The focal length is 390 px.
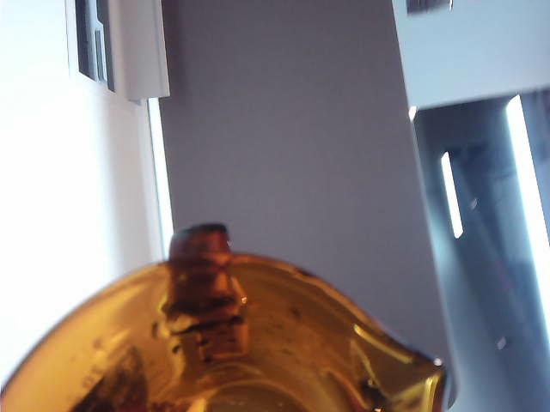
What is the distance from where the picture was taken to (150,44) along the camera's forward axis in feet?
1.641

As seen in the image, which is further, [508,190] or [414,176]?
[508,190]

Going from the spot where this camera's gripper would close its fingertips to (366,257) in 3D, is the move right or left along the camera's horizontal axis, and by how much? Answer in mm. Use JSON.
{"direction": "right", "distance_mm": 109}

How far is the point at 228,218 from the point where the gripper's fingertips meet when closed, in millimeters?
404

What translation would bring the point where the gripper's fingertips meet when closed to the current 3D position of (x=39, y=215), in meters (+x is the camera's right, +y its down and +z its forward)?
(-0.195, -0.028, 0.238)

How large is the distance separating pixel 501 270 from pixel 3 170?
406.1 centimetres

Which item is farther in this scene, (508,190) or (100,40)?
(508,190)

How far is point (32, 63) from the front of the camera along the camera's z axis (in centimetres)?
34.8

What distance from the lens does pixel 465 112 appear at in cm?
369.8

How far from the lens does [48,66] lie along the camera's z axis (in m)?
0.368

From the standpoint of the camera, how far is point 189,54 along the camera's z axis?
521 mm

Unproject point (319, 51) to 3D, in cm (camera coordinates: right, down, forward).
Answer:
(4.8, -18.7, 47.9)

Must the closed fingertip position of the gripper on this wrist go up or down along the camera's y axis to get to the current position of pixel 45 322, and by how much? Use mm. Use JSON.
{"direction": "down", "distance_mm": 60}

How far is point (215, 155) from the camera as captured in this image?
50.4 cm

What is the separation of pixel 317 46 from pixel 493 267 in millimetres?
3787

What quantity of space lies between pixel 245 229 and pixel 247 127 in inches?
5.11

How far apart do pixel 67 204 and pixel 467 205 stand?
389.2 cm

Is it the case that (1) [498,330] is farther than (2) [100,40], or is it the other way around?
(1) [498,330]

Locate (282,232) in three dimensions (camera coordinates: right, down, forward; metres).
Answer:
(0.003, 0.034, 0.477)

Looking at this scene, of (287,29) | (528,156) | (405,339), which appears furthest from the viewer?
(528,156)

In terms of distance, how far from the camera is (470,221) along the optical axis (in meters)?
3.710

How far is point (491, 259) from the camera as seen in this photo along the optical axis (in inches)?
143.77

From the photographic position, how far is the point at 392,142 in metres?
0.452

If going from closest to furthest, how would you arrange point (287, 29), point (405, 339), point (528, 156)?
point (405, 339) → point (287, 29) → point (528, 156)

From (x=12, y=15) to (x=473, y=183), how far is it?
3.942 m

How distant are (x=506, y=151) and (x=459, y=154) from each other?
15.46 inches

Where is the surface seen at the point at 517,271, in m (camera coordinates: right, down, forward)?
(2.167, 0.610, 3.579)
